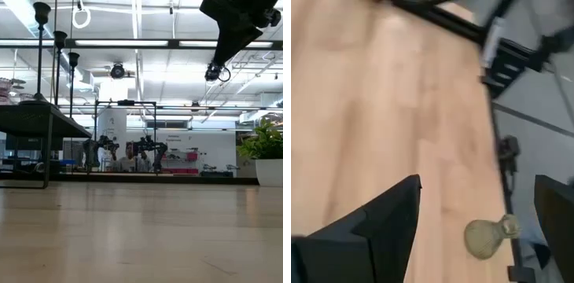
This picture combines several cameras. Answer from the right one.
In the left-right direction, how far is the squat olive-gold holder @ x=487, y=236 from the fingers? Round it.
Answer:
4 centimeters right
What is the depth gap between the gripper fingertips and the squat olive-gold holder @ x=487, y=236, along the approach direction only? Round it.
Answer:
26 centimeters
on the wrist cam picture how far up or down is the squat olive-gold holder @ x=487, y=236 from where the fingers aim
Round it.
Answer:
24 centimeters down
